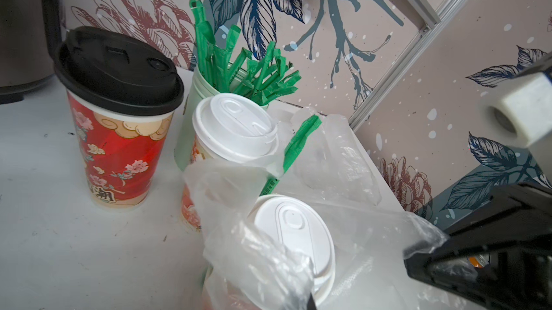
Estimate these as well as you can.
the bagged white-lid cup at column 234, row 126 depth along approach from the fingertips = 0.141 m
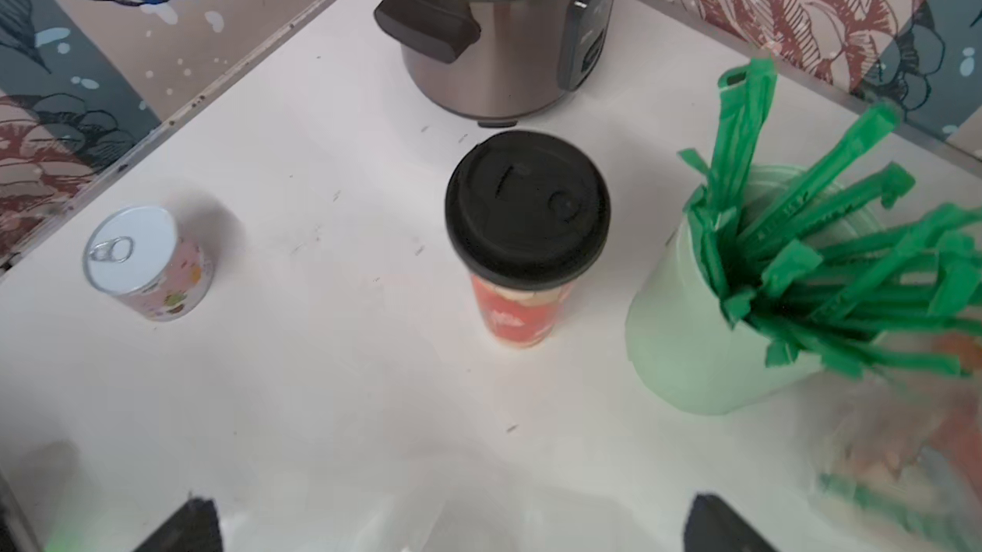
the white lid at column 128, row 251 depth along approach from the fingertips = 0.298 m
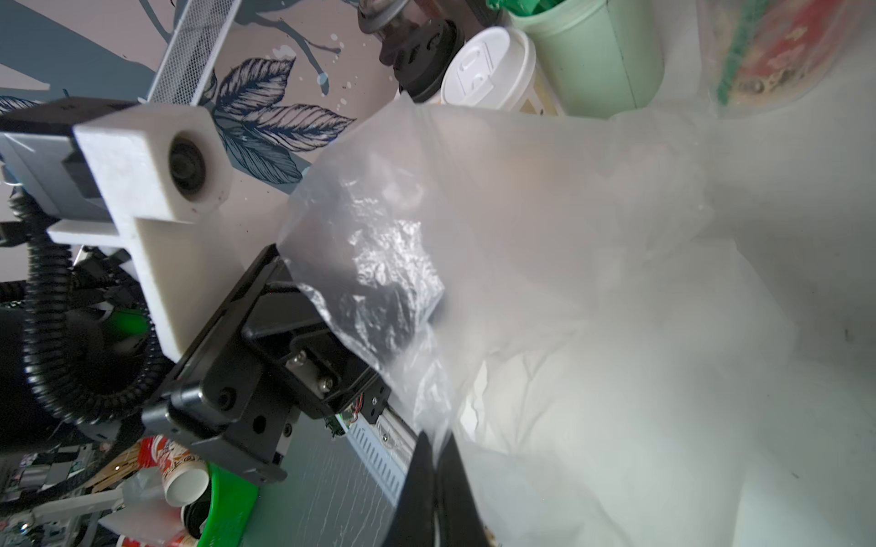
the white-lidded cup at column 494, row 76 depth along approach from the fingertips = 0.207 m
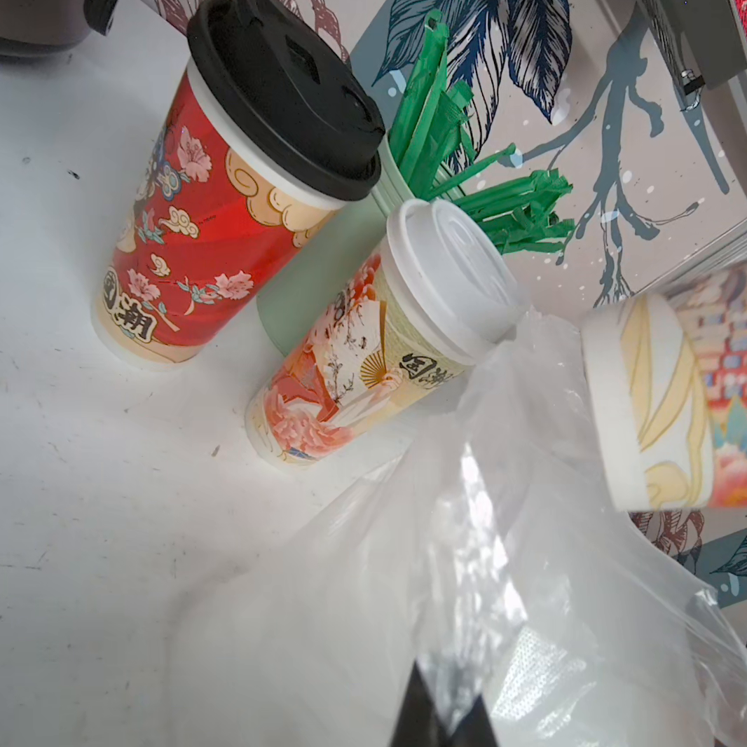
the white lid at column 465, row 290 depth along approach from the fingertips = 0.149 m
